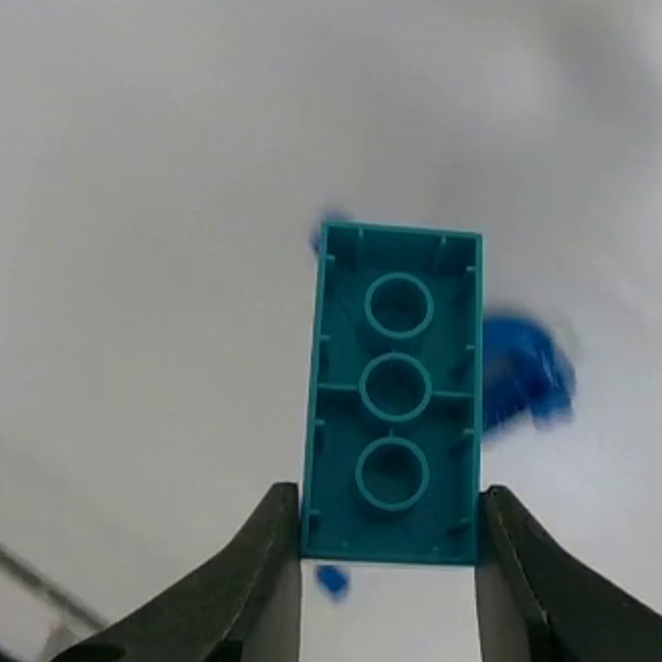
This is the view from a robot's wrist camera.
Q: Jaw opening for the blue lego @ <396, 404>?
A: 3.1 centimetres
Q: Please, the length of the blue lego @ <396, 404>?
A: 6.3 centimetres
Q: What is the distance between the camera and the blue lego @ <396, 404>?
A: 15.0 centimetres
